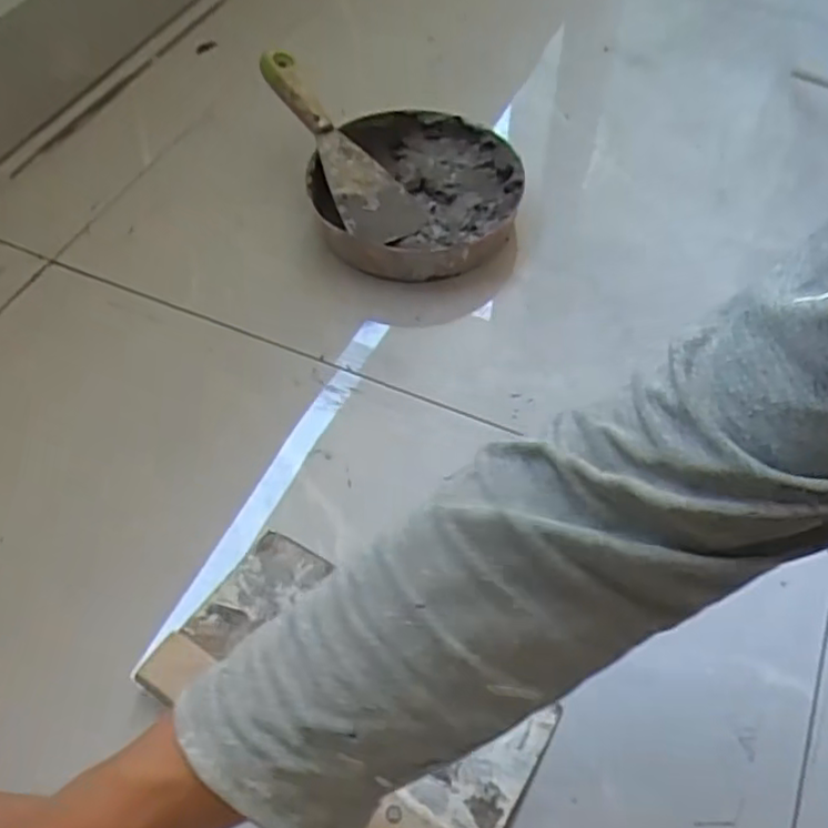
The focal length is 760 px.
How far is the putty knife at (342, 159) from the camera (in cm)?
61.6
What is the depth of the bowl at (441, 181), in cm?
61.1
